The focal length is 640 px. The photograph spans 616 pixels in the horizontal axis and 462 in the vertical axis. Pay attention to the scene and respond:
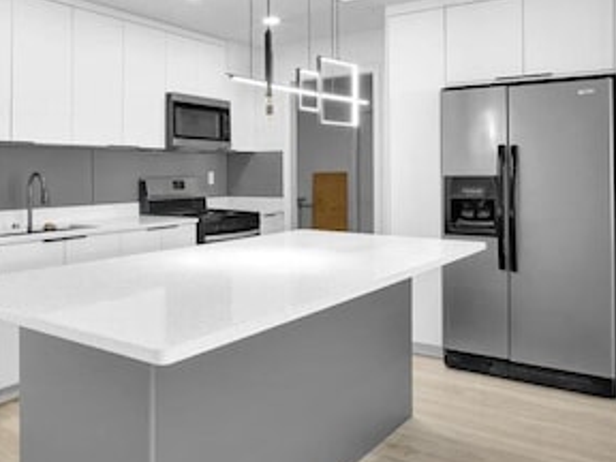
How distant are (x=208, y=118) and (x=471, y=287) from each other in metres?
2.38

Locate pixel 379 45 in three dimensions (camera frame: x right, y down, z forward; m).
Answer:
(0.56, -1.52, 5.24)

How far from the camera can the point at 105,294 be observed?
183cm

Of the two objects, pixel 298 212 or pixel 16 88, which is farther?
pixel 298 212

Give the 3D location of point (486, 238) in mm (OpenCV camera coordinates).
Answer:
(1063, 25, 4197)

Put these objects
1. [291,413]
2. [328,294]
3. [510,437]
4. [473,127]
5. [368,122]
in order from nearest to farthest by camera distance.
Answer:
[328,294], [291,413], [510,437], [473,127], [368,122]

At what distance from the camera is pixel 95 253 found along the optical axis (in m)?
3.75

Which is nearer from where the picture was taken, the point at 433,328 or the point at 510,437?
the point at 510,437

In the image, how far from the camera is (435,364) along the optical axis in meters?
4.44

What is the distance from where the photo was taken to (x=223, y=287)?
197cm

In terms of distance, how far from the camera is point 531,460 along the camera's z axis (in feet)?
10.1

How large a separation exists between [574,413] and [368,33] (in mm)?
3132

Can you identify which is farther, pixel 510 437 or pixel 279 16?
pixel 279 16

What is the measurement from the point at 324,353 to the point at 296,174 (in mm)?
3491

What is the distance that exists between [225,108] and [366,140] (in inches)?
55.6

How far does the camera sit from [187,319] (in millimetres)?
1542

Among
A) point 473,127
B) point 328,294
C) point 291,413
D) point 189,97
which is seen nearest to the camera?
point 328,294

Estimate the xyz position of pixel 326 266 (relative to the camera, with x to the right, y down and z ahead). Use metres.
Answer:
(0.05, 0.12, 2.40)

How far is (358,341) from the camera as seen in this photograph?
288 centimetres

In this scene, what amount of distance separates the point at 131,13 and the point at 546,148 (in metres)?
2.85

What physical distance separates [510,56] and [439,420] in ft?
7.30

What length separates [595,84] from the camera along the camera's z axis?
12.5 ft

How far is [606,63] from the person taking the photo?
3896 mm
